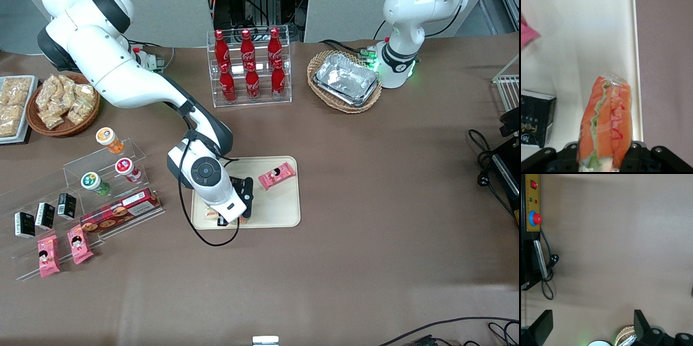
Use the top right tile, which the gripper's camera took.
Getting the TCP in line with the tray at (x=590, y=43) takes 2.8 cm left and 10.8 cm up.
Getting the TCP in line with the small black carton at (x=530, y=120) takes 10.5 cm left and 0.5 cm up.
The distance separating the sandwich at (x=607, y=123) from the fingertips is 4.9 cm.
In this image, the depth of the small black carton at (x=530, y=120) is roughly 18.1 cm.
The forward offset of the tray at (x=590, y=43) from the gripper's fingertips along the approach axis is 5.6 cm.
